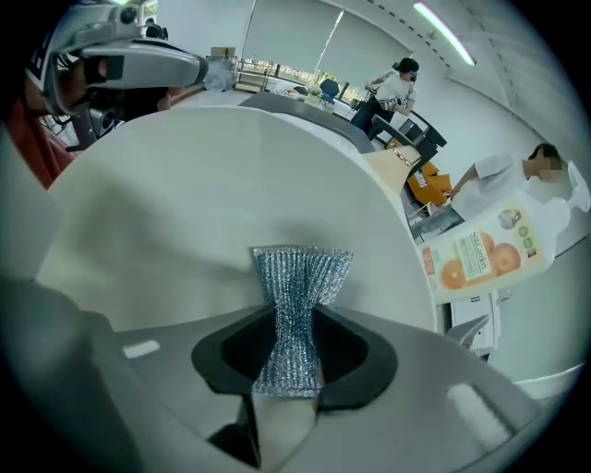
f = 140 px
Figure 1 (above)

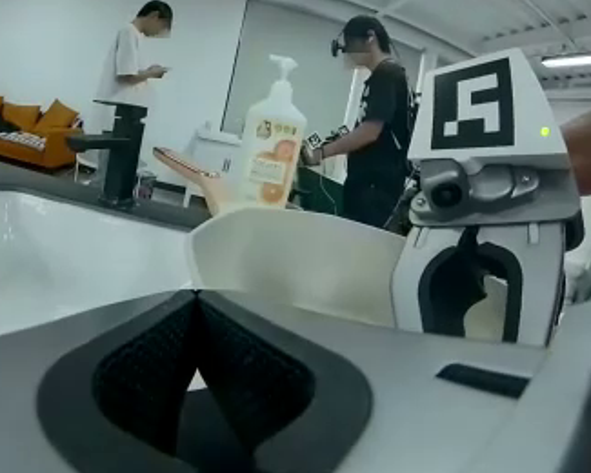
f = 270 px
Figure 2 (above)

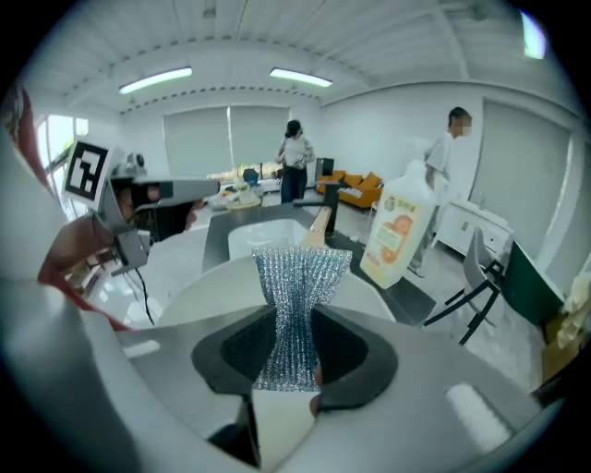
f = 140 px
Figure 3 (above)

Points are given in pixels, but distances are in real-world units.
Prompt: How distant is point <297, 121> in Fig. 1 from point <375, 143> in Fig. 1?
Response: 383.4 centimeters

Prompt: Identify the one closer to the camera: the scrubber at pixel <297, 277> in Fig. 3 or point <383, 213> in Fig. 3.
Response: the scrubber at pixel <297, 277> in Fig. 3

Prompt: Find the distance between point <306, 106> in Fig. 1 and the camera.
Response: 43.0 centimeters

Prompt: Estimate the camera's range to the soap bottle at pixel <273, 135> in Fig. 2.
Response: 41.2 centimeters

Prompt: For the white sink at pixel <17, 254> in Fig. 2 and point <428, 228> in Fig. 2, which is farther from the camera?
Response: the white sink at pixel <17, 254> in Fig. 2

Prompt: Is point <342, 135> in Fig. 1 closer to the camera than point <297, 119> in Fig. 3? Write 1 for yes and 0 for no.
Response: 1

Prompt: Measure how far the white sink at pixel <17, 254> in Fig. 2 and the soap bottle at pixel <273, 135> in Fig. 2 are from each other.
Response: 45.4 centimeters

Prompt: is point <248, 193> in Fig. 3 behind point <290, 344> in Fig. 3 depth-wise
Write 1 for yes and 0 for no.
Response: 1

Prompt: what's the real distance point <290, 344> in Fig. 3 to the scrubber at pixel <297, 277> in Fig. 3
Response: 5.5 centimeters

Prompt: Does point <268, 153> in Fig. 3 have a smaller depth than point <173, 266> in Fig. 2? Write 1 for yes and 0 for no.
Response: 0

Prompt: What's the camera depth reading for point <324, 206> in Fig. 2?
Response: 284.2 centimeters

